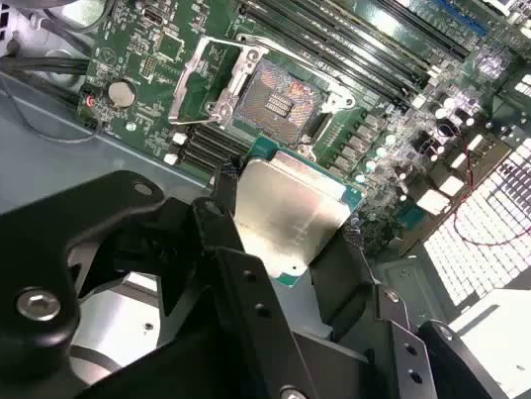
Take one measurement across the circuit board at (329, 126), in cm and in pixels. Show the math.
Actual span ≈ 31.3 cm
Edge pixels: (103, 126), (486, 126)
Span in the image = 486 − 103 = 383 px
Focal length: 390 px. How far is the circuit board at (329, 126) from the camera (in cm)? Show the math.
Distance = focal length × actual span ÷ span in the image = 390 × 31.3 ÷ 383 = 31.9 cm
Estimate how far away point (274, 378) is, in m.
0.064
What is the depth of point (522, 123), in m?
0.284
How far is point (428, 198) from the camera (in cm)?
32.3
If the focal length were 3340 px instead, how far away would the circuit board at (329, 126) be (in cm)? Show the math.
Distance = focal length × actual span ÷ span in the image = 3340 × 31.3 ÷ 383 = 273.0 cm
